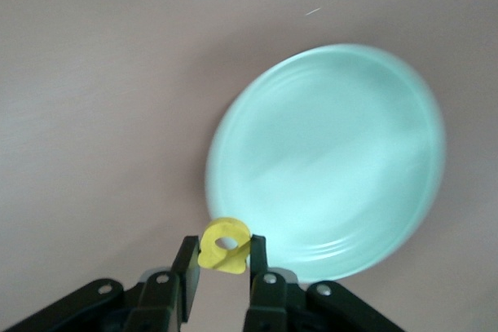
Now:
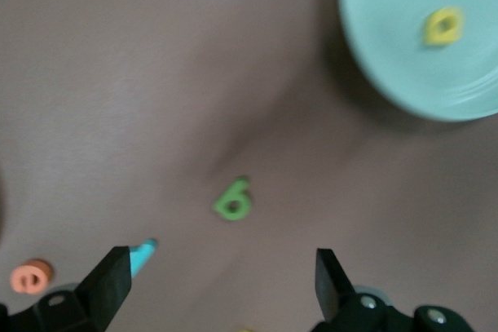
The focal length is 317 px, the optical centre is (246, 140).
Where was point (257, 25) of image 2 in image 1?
[139, 167]
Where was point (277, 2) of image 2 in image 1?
[162, 151]
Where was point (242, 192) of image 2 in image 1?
hidden
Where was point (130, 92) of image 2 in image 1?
[0, 203]
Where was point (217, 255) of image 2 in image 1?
out of view
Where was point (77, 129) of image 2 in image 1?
out of view
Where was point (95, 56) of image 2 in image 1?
out of view
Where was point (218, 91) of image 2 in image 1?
[90, 216]
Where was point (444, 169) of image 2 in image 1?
hidden
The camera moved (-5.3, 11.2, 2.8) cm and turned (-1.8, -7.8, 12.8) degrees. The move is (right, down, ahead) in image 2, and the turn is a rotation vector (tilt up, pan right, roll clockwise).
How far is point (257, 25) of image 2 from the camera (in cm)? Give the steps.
In image 1: (139, 167)
Lens distortion: small
Without the rotation = (139, 167) rotated by (1.8, 7.8, -12.8) degrees = (192, 174)
Parallax in y = 174 - 25 = 149 px
Pixels from centre = 174 - 140 = 34 px
Depth = (focal length × move down - pixels from centre × move ahead) / parallax = (317 × 11.2 - 34 × 2.8) / 149 = (3550.4 - 95.2) / 149 = 3455.2 / 149 = 23.2 cm
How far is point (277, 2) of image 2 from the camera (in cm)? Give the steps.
In image 1: (162, 151)
Lens distortion: small
Without the rotation = (162, 151) rotated by (1.8, 7.8, -12.8) degrees = (210, 154)
Parallax in y = 154 - 2 = 152 px
Pixels from centre = 154 - 140 = 14 px
Depth = (focal length × move down - pixels from centre × move ahead) / parallax = (317 × 11.2 - 14 × 2.8) / 152 = (3550.4 - 39.2) / 152 = 3511.2 / 152 = 23.1 cm
